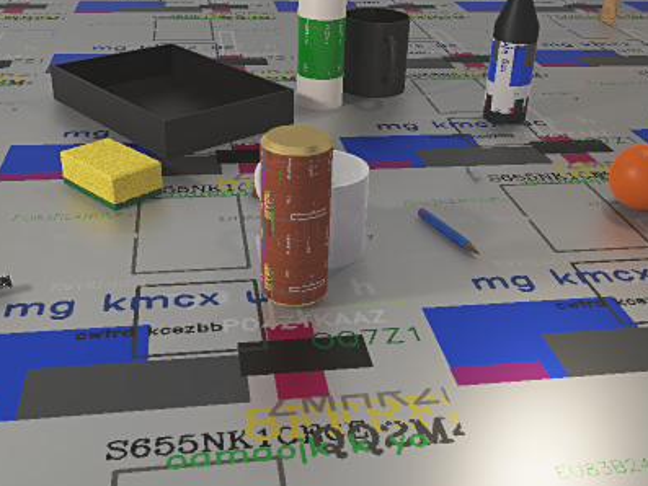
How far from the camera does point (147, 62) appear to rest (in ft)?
3.668

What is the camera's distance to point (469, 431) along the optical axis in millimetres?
519

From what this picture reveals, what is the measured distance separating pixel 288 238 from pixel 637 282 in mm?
305

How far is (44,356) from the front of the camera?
572 millimetres

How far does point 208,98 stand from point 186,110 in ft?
0.168

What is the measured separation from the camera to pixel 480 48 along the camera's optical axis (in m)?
1.343

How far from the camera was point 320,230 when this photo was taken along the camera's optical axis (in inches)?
24.00

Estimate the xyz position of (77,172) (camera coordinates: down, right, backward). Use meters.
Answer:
(-0.069, -0.240, -0.794)

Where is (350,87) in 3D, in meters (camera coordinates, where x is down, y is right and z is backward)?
(-0.211, 0.035, -1.101)

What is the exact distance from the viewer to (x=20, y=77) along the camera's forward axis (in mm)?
1120

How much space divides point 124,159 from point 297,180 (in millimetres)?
279

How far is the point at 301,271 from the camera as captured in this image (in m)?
0.617

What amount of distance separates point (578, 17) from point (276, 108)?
2.843ft

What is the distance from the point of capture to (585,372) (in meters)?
0.576
